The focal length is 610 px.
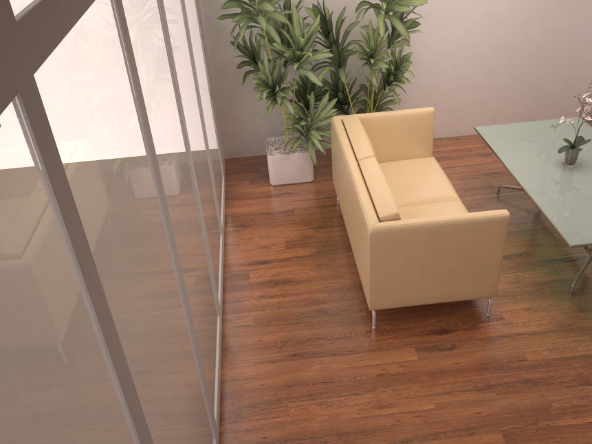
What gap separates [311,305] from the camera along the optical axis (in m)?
4.28

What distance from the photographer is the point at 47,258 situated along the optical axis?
1.18 meters

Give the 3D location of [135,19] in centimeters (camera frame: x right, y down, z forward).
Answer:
(-61, -76, 236)

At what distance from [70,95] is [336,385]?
2.63m

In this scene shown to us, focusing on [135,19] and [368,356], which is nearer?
[135,19]

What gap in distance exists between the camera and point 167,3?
330 cm

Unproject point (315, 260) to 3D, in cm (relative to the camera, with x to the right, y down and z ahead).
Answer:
(15, 30, 475)

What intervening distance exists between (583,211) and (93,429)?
3654mm

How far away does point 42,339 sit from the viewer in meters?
1.10

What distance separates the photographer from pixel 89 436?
1.28 metres

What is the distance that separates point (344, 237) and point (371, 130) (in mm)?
921

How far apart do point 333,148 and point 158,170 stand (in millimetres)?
2828

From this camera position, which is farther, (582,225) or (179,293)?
(582,225)

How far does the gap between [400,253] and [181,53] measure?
1.77 metres

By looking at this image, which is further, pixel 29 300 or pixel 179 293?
pixel 179 293

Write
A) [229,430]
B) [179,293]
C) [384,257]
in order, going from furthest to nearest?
[384,257]
[229,430]
[179,293]

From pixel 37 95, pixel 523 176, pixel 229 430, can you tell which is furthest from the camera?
pixel 523 176

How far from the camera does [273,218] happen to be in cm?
533

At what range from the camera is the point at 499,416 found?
3.33 meters

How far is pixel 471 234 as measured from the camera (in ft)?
12.1

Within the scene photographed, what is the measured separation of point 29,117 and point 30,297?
345 mm

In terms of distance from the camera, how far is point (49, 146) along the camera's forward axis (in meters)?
1.25

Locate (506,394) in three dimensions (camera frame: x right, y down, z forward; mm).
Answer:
(1228, 1004, 3465)
